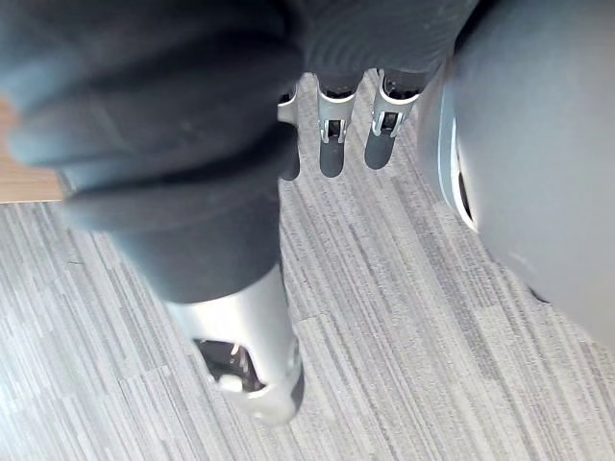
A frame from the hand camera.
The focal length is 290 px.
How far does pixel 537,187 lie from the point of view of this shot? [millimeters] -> 73
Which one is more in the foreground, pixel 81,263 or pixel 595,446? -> pixel 595,446
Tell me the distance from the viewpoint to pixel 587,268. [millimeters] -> 70
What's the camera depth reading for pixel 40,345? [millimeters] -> 1376
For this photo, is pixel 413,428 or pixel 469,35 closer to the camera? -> pixel 469,35
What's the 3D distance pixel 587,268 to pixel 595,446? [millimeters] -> 707
